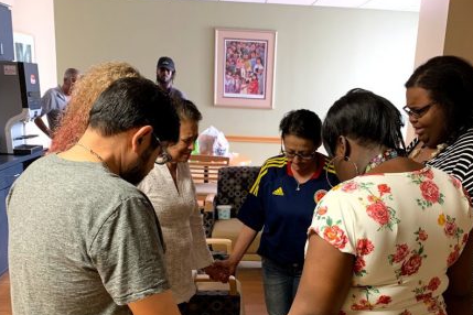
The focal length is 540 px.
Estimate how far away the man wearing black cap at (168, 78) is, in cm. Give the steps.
Opposite edges: (163, 56), (174, 97)
Real size ~ 39.9 cm
Size in pixels = sqrt((174 - 163)**2 + (97 - 56)**2) = 42 px
Distance from the camera = focal length * real size / size in pixels = 540 * 39.9 / 42 = 513.0 cm
